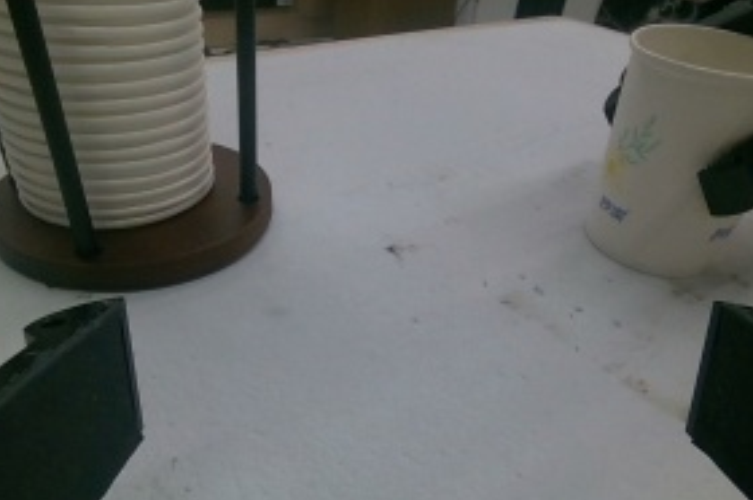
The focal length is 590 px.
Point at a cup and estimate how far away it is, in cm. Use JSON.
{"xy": [711, 84], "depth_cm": 18.6}
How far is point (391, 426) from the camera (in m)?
0.16
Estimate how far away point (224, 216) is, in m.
0.22
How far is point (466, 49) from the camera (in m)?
0.49
